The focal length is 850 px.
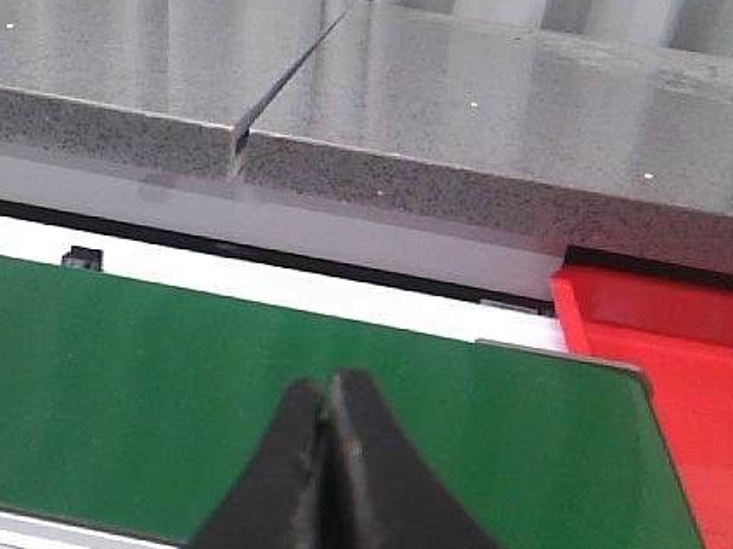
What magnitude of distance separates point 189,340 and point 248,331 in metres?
0.026

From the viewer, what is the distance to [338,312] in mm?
538

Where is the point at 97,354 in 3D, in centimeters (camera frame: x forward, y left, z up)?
(33.6, 10.6, -3.1)

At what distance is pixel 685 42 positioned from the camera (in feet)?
3.703

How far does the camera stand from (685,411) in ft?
1.636

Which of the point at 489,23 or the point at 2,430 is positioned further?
the point at 489,23

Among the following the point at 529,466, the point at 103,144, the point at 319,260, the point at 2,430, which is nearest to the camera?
the point at 2,430

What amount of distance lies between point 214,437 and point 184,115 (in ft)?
0.957

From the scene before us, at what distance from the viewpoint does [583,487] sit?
31.7cm

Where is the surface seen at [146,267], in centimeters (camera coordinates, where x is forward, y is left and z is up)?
(55.0, 14.3, 0.4)

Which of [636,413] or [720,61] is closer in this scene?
[636,413]

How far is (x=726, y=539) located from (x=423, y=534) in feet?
1.083

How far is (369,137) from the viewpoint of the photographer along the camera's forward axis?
55.3 centimetres

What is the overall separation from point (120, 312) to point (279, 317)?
2.74 inches

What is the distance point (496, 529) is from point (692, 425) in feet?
0.782

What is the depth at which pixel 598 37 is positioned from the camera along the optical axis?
112.7cm

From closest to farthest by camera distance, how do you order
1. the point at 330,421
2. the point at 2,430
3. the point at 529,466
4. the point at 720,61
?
the point at 330,421 → the point at 2,430 → the point at 529,466 → the point at 720,61

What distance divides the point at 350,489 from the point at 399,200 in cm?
46.0

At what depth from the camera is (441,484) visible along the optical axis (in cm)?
8.8

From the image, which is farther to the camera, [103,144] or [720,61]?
[720,61]

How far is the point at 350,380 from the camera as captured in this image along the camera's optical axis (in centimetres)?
11.3

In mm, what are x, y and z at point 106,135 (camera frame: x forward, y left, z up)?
(542, 169, 90)

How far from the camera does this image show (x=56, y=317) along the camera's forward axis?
35.3cm
